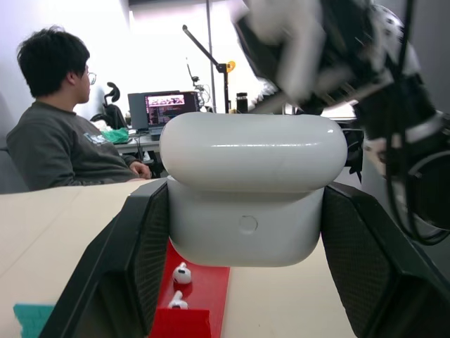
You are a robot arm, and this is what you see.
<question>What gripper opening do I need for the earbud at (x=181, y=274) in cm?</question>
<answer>2.0</answer>
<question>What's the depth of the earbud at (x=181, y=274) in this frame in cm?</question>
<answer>31.0</answer>
